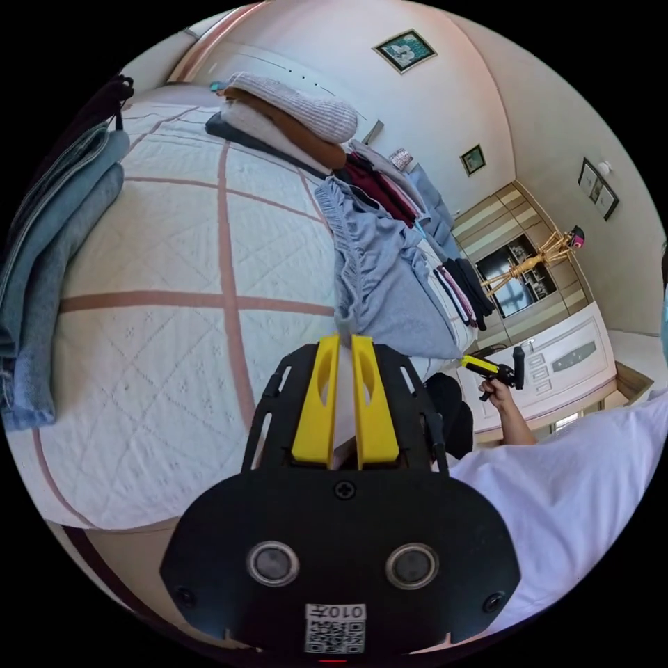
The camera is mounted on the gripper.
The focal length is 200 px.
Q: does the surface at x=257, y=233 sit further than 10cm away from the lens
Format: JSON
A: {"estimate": true}
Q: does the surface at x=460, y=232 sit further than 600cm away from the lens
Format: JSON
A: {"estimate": false}
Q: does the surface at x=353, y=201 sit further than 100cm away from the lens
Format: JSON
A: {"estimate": false}
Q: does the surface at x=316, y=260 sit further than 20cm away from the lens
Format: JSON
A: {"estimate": true}
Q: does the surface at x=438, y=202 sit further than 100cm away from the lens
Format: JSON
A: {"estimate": true}
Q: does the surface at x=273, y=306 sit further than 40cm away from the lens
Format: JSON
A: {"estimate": false}
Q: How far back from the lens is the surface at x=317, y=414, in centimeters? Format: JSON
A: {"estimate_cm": 7.7}
